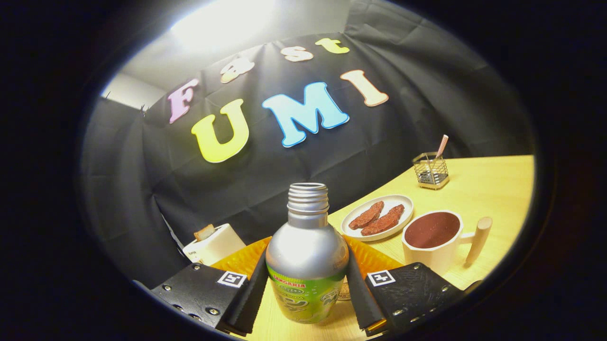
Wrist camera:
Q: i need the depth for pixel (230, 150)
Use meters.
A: roughly 0.640 meters
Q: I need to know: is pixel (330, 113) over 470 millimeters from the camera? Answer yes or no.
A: yes
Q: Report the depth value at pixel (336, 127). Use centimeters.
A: roughly 68.5 centimeters
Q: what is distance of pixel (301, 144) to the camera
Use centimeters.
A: roughly 66.8 centimeters
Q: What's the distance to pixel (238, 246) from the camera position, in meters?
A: roughly 0.421 meters
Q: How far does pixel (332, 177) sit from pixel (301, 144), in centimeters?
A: roughly 21.5 centimeters
